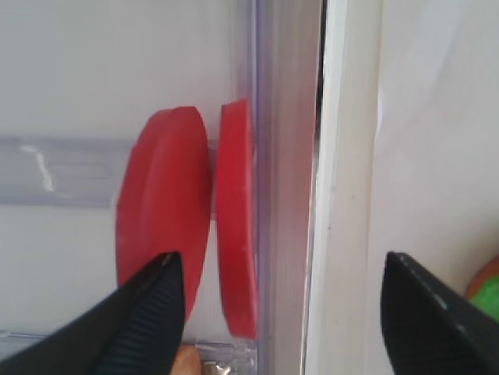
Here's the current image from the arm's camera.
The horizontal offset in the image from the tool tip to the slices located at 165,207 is 3.5 centimetres left.
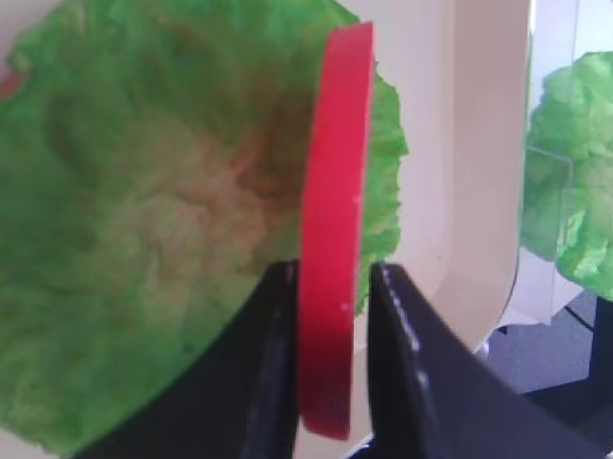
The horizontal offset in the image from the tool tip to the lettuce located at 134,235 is 4.4 centimetres left.
